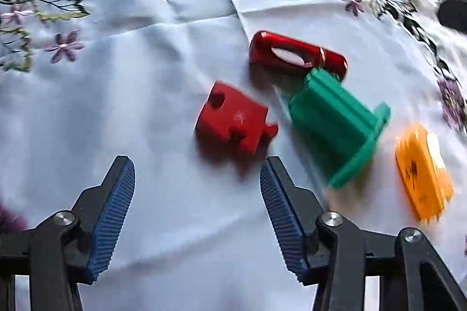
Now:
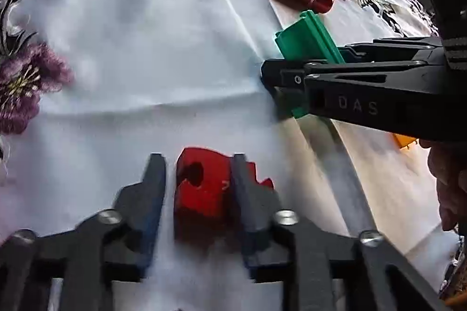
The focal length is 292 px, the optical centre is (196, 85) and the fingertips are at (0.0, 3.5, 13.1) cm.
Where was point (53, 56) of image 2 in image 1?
[12, 217]
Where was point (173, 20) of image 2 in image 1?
[134, 134]
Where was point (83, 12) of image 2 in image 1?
[30, 150]
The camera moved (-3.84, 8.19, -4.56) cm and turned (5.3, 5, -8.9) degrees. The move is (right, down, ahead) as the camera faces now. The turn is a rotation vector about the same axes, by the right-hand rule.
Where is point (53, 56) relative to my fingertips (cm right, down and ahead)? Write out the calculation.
Same point in image 1: (12, 217)
Lens distortion: too large to triangulate
Depth ≈ 15.4 cm
Right of the camera ≈ -8.3 cm
Down from the camera ≈ -1.7 cm
From the fingertips = (right, down, depth) - fingertips = (-8.3, -1.7, 15.4) - (0.0, 3.5, 13.1) = (-8.3, -5.2, 2.3) cm
Between the fingers? no
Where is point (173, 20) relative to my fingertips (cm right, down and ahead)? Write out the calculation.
Same point in image 1: (134, 134)
Lens distortion: small
With the camera's turn undone = (134, 134) rotated by (-5.3, -5, 8.9) degrees = (96, 151)
Parallax in y = 151 - 20 = 131 px
Pixels from centre = 151 - 85 = 66 px
Depth = (focal length · move down - pixels from centre · move ahead) / parallax = (292 · 8.19 - 66 · (-4.56)) / 131 = (2391.48 - (-300.96)) / 131 = 2692.44 / 131 = 20.6 cm
Right of the camera = (x - centre x) · depth / focal length = (173 - 196) · 20.6 / 292 = -1.6 cm
Down from the camera = (y - centre y) · depth / focal length = (20 - 85) · 20.6 / 292 = -4.6 cm
From the fingertips = (right, down, depth) - fingertips = (-1.6, -4.6, 20.6) - (0.0, 3.5, 13.1) = (-1.6, -8.1, 7.5) cm
Between the fingers? no
